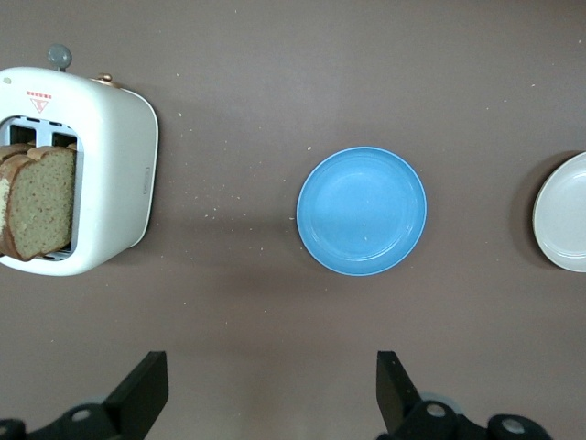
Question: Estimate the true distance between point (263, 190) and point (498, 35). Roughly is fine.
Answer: Approximately 41 cm.

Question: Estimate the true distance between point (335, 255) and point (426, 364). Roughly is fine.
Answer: Approximately 27 cm.

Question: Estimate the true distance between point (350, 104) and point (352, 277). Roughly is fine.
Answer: Approximately 27 cm.

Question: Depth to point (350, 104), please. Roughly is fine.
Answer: Approximately 53 cm.

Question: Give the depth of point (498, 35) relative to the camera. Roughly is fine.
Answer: Approximately 52 cm.

